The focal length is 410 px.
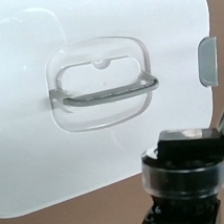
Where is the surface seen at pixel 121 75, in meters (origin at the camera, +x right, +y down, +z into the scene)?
(0.012, -0.040, 0.458)

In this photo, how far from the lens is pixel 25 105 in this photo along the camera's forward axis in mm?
409

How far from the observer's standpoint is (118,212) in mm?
680

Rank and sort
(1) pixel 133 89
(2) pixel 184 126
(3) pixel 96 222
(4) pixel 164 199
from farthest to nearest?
1. (3) pixel 96 222
2. (2) pixel 184 126
3. (1) pixel 133 89
4. (4) pixel 164 199

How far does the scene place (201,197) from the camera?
15.9 cm

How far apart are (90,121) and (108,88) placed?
0.132ft

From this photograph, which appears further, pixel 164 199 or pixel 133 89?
pixel 133 89

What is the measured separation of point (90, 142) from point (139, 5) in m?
0.161

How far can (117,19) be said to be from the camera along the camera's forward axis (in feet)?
1.458

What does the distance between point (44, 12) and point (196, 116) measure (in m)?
0.234

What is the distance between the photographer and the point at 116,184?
0.670 meters

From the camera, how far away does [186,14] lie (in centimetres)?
48.8

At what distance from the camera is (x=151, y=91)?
48.2cm

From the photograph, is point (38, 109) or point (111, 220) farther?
point (111, 220)

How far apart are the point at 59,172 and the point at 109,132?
70mm

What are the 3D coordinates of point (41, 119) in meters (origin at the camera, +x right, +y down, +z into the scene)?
(-0.068, 0.008, 0.420)

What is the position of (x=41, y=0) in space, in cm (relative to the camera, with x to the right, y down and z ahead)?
(-6.5, -10.4, 40.0)

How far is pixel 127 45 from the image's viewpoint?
457 millimetres

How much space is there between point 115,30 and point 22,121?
0.446 feet

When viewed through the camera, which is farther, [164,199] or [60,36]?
[60,36]

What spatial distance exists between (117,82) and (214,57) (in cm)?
14.6

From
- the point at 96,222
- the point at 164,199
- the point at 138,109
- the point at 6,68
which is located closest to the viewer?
the point at 164,199

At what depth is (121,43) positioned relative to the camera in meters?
0.453
